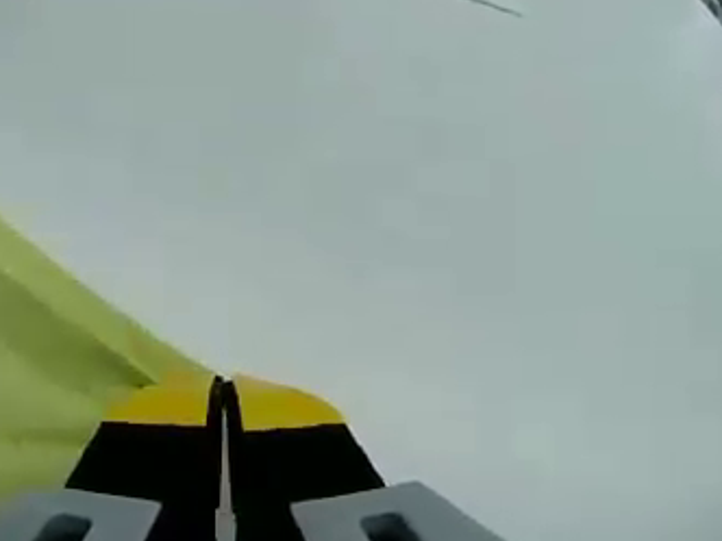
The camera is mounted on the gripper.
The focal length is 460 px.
Of the surface at (525,166) and the surface at (518,248), which one is farther from the camera? Reply in plain English. -> Of the two, the surface at (518,248) and the surface at (525,166), the farther is the surface at (525,166).
How far off is the surface at (292,263) from whoever took this picture (m)? Reply in plain English. -> From the lens, the surface at (292,263) is about 0.163m away.
Which is the more faraway one, the surface at (383,146) or the surface at (577,344)? Reply in plain English. -> Of the pair the surface at (383,146) and the surface at (577,344), the one farther out is the surface at (383,146).
Depth reading at the surface at (405,316) (m)? Reply in plain English. -> The camera sees the surface at (405,316) at a depth of 0.160m.
Estimate the camera's range to the surface at (218,164). Report lengths in m. Reply in plain English. -> The surface at (218,164) is at a depth of 0.183m.
Quick check: how far is the surface at (518,248) from the surface at (218,164) (m)? Reply in plain English. -> Between the surface at (518,248) and the surface at (218,164), the distance is 0.132m.
